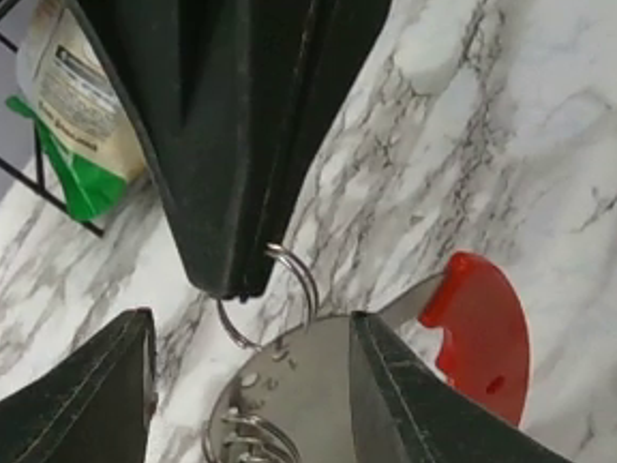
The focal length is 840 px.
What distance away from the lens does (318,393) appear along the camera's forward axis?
177mm

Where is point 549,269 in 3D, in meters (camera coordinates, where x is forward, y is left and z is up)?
(0.311, -0.089, -0.014)

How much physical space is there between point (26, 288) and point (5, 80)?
202 millimetres

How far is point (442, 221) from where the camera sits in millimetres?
358

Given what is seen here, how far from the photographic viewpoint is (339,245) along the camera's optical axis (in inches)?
15.37

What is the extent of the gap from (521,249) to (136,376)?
0.23 metres

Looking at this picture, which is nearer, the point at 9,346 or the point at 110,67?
the point at 110,67

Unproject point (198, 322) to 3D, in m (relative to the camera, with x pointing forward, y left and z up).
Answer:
(0.426, 0.056, -0.046)

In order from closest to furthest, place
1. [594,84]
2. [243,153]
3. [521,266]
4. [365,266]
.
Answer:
1. [243,153]
2. [521,266]
3. [594,84]
4. [365,266]

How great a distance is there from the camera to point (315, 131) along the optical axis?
17.2cm

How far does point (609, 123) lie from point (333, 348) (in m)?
0.20

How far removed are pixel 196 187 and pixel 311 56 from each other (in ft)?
0.12

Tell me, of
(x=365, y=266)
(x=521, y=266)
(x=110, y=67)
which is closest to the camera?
(x=110, y=67)

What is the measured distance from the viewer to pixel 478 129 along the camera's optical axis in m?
0.38

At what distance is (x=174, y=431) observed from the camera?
39.2cm

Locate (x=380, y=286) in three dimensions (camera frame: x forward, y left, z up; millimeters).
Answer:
(360, -30, -23)

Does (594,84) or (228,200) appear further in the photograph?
(594,84)

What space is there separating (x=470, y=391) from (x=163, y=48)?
11.9cm

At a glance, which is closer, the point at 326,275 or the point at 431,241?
the point at 431,241

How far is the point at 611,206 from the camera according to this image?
30.9 centimetres

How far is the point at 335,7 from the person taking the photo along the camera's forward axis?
0.552 ft

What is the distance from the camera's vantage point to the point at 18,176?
502 mm

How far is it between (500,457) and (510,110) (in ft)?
0.99
